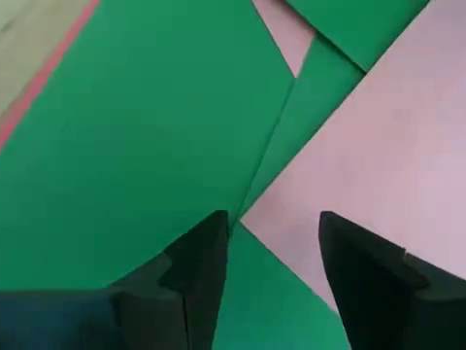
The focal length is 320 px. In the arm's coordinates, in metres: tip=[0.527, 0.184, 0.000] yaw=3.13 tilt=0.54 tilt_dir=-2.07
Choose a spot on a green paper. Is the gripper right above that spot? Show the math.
Green paper: pixel (274, 315)
Going straight down, the gripper lands at: (272, 228)
Offset right in the image ≈ 0.001 m
Offset up in the image ≈ -0.031 m
Image right, in the arm's axes = (cos(yaw), sin(yaw)) = (cos(3.13), sin(3.13)) = (-1.000, 0.012)
Image up, in the arm's axes = (-sin(yaw), cos(yaw)) = (-0.012, -1.000)
Move = offset right × image right + offset up × image up = 0.001 × (-1.000, 0.012) + (-0.031) × (-0.012, -1.000) = (-0.001, 0.031) m
Target = tip + move = (0.527, 0.184) + (-0.001, 0.031) = (0.526, 0.215) m
Length of the move = √((-0.001)² + 0.031²) = 0.031 m
Lined up (within 0.02 m)? 0.031 ≥ 0.02, so no
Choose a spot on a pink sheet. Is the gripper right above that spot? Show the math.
Pink sheet: pixel (429, 160)
Going straight down, the gripper lands at: (272, 228)
Offset right in the image ≈ 0.075 m
Offset up in the image ≈ 0.029 m
Image right, in the arm's axes = (cos(yaw), sin(yaw)) = (cos(3.13), sin(3.13)) = (-1.000, 0.012)
Image up, in the arm's axes = (-sin(yaw), cos(yaw)) = (-0.012, -1.000)
Move = offset right × image right + offset up × image up = 0.075 × (-1.000, 0.012) + 0.029 × (-0.012, -1.000) = (-0.075, -0.028) m
Target = tip + move = (0.527, 0.184) + (-0.075, -0.028) = (0.452, 0.156) m
Length of the move = √((-0.075)² + (-0.028)²) = 0.080 m
Lined up (within 0.02 m)? 0.080 ≥ 0.02, so no
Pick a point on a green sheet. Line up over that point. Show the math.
Green sheet: pixel (362, 24)
Going straight down, the gripper lands at: (272, 228)
Offset right in the image ≈ 0.040 m
Offset up in the image ≈ 0.084 m
Image right, in the arm's axes = (cos(yaw), sin(yaw)) = (cos(3.13), sin(3.13)) = (-1.000, 0.012)
Image up, in the arm's axes = (-sin(yaw), cos(yaw)) = (-0.012, -1.000)
Move = offset right × image right + offset up × image up = 0.040 × (-1.000, 0.012) + 0.084 × (-0.012, -1.000) = (-0.041, -0.084) m
Target = tip + move = (0.527, 0.184) + (-0.041, -0.084) = (0.486, 0.100) m
Length of the move = √((-0.041)² + (-0.084)²) = 0.093 m
Lined up already (within 0.02 m)? 0.093 ≥ 0.02, so no
